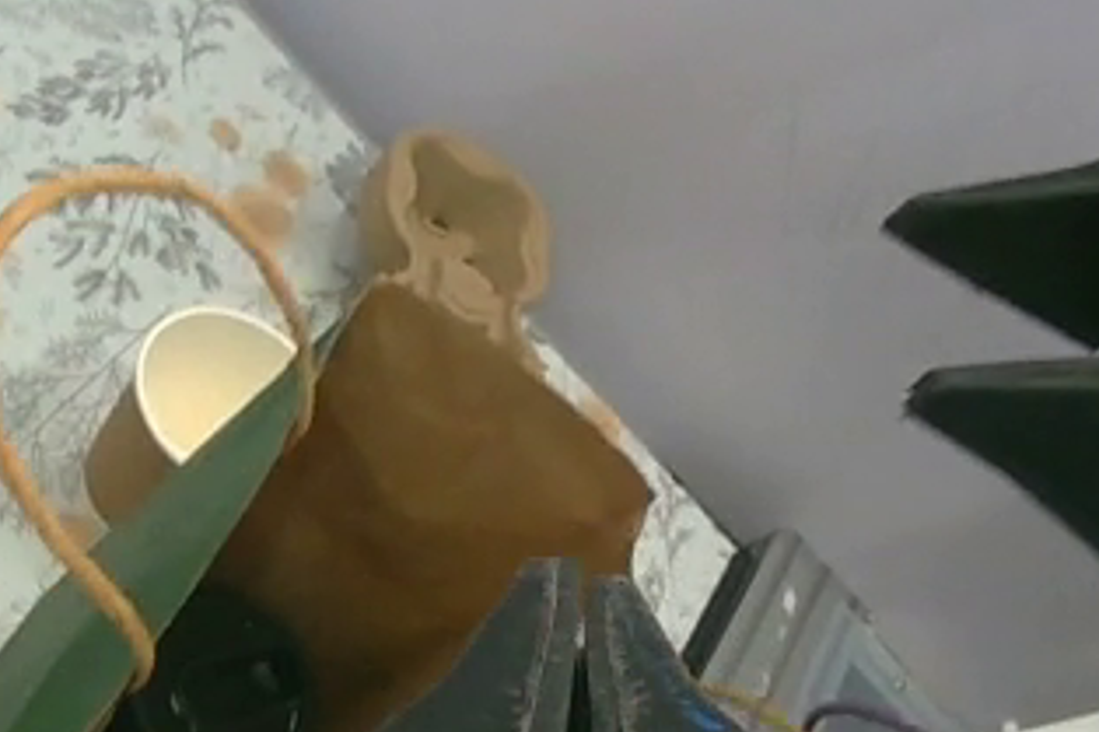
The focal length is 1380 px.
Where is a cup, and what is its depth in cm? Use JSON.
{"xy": [211, 355], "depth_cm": 56.9}
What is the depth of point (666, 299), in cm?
86.0
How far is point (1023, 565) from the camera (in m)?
0.856
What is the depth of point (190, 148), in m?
0.742
